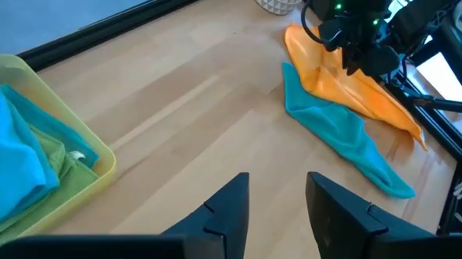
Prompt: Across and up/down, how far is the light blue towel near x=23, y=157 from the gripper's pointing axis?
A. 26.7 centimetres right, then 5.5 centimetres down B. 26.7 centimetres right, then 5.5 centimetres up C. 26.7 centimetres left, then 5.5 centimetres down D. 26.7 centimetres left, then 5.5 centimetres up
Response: C

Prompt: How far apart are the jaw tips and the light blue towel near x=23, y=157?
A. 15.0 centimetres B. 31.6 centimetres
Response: B

